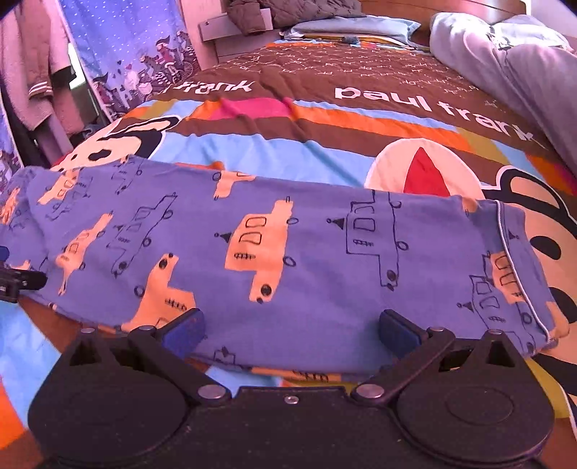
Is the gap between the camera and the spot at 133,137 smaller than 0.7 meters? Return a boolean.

true

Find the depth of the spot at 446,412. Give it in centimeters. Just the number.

4.5

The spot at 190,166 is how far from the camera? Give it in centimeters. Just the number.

25.5

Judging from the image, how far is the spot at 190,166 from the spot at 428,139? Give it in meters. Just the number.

0.287

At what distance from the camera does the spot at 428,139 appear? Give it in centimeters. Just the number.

29.3

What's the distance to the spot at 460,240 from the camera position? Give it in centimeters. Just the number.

17.8

